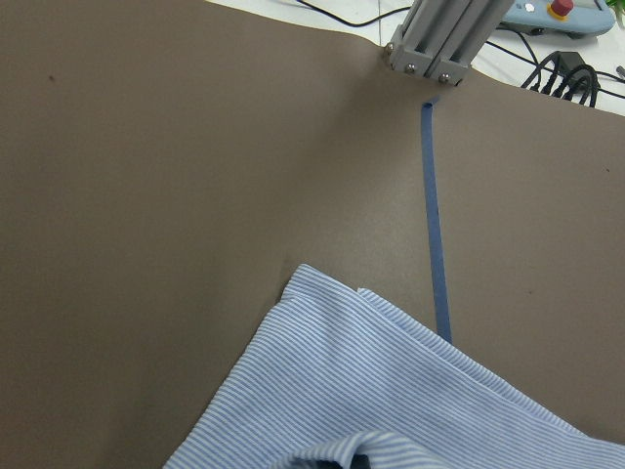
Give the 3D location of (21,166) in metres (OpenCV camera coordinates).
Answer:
(-0.173, -0.042, 0.269)

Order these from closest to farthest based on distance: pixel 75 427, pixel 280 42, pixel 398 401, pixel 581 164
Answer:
pixel 75 427 < pixel 398 401 < pixel 280 42 < pixel 581 164

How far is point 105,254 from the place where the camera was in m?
0.26

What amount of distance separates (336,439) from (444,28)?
30.6cm

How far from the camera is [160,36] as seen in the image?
13.55 inches

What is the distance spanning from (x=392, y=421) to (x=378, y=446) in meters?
0.03

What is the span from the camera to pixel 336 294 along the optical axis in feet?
0.93

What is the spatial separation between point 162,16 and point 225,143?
12.7 centimetres

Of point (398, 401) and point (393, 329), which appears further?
point (393, 329)

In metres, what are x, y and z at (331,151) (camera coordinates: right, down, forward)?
(0.014, -0.063, 0.338)

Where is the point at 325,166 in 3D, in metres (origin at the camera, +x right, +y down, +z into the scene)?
(0.009, -0.051, 0.330)

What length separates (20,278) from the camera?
24.1cm

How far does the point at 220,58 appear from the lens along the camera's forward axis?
35.0cm

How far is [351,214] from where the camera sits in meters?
0.32

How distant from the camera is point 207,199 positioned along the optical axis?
29.2cm

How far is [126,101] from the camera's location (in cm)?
31.0

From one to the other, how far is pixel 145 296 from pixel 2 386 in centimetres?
7.7

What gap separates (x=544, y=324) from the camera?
31.9cm

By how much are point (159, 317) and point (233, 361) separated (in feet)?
0.16

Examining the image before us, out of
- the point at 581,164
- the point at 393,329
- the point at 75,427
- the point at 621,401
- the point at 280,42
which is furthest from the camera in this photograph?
the point at 581,164

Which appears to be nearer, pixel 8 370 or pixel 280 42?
pixel 8 370

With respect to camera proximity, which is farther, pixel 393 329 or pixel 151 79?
pixel 151 79

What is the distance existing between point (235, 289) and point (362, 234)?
0.10 meters
